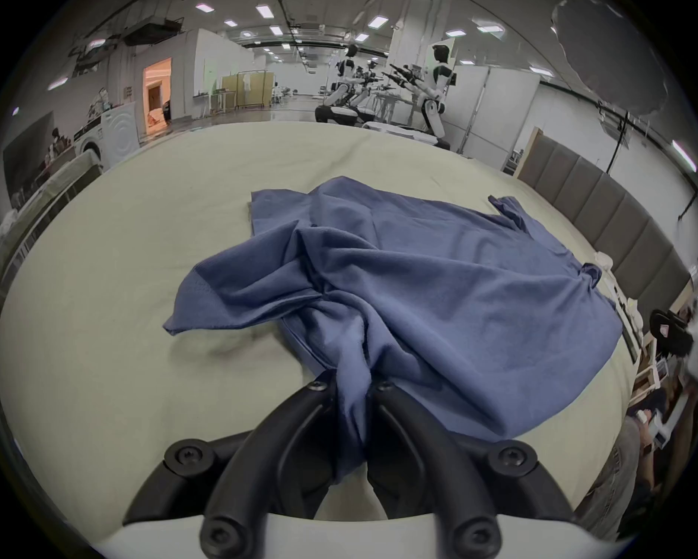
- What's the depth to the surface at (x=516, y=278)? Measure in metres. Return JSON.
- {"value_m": 0.189}
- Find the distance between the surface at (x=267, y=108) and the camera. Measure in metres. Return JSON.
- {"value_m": 4.797}
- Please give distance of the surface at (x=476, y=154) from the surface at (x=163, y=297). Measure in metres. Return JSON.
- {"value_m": 3.503}
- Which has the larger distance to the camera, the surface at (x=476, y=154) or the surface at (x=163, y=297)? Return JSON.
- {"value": "surface at (x=476, y=154)"}
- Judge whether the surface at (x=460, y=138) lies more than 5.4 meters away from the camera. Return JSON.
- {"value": false}
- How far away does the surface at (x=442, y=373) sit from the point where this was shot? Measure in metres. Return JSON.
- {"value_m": 0.122}
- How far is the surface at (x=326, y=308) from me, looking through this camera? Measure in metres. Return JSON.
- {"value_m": 0.146}
